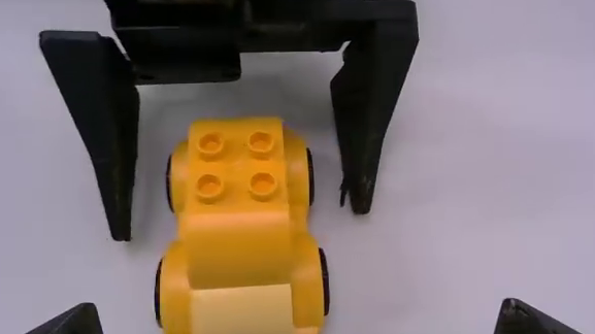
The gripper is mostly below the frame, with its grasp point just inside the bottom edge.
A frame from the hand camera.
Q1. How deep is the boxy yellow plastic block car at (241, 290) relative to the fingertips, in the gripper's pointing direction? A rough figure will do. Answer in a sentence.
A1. Along the gripper's pointing direction, the boxy yellow plastic block car at (241, 290) lies ahead of the fingertips by 0.03 meters.

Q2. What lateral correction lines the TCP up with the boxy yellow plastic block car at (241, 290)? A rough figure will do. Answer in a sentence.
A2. To be in line with the boxy yellow plastic block car at (241, 290), the fingertips should slide 0.02 meters left.

